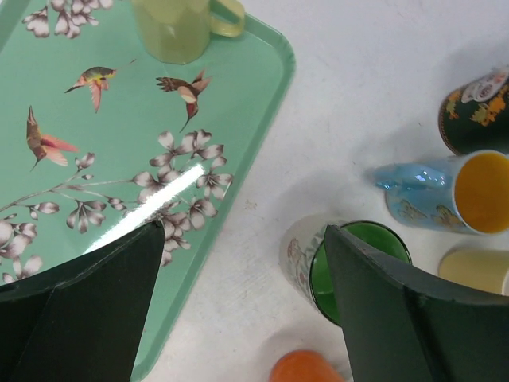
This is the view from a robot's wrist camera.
Starting from the centre of the picture, which direction leads away from the tray at pixel (62, 211), left or right? Answer in JSON. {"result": "right"}
An arrow in the image starts at the handle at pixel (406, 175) and ends at the yellow-green mug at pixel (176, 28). Ignoring vertical movement, which way does it point, right or left? Answer in JSON. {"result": "left"}
A vertical line starts at the photo's centre and slides sideways. To reach a side edge without ever crossing the handle, which way should it slide, left or right? Answer in JSON. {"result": "left"}
Sliding the yellow-green mug straight sideways out of the frame, which way is the longer trip, right or left? Answer in JSON. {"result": "right"}
